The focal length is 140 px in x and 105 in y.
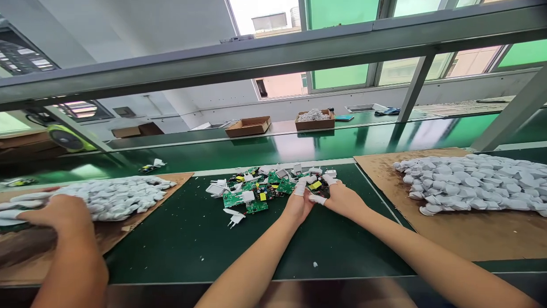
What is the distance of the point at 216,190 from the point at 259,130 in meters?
0.657

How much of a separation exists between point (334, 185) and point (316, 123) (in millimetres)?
647

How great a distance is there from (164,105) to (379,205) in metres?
2.707

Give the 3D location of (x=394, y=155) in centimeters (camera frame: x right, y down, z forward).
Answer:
(44.7, 0.7, 44.6)

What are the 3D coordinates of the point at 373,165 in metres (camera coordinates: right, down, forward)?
(0.334, 0.052, 0.414)

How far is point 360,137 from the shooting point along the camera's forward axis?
8.733 ft

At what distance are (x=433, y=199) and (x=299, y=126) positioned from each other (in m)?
0.758

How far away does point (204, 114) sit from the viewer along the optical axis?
112.55 inches

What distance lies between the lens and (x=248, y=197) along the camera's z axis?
1.146 ft

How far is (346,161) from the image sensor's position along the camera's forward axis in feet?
1.518

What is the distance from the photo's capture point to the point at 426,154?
0.407 meters

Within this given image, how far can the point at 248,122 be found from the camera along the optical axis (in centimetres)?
127.0

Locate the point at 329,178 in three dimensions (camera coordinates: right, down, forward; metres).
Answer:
(0.128, 0.072, 0.296)

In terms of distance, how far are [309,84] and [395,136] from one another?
5.384 feet

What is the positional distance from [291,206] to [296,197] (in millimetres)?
23

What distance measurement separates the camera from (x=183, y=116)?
7.974 ft

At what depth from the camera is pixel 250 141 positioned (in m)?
1.059

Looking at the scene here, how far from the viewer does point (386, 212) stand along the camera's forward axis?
0.875 ft
